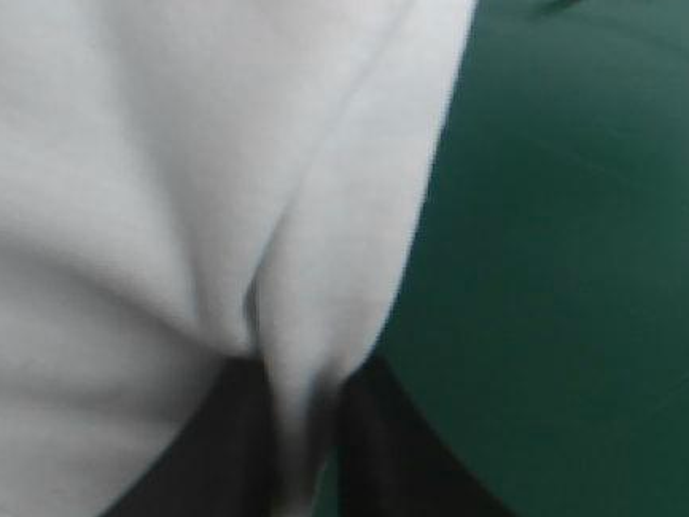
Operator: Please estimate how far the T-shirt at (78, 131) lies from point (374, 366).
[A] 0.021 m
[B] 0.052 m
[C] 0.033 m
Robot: B
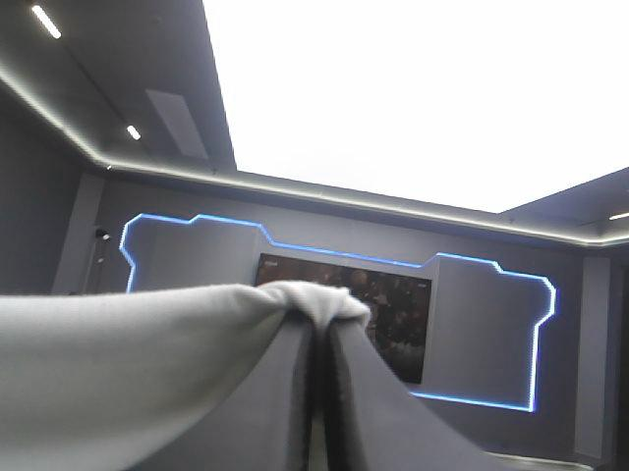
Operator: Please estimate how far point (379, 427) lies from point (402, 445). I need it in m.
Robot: 0.006 m
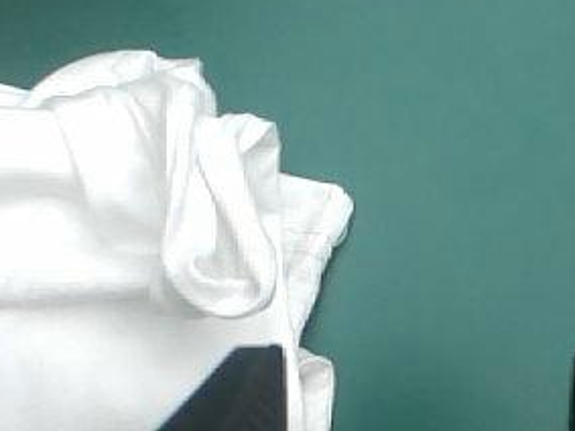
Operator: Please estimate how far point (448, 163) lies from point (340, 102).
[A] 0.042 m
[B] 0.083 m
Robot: A
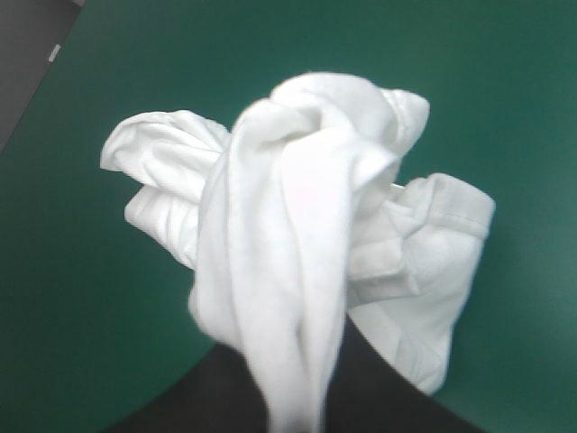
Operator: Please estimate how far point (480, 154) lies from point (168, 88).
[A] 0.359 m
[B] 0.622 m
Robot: A
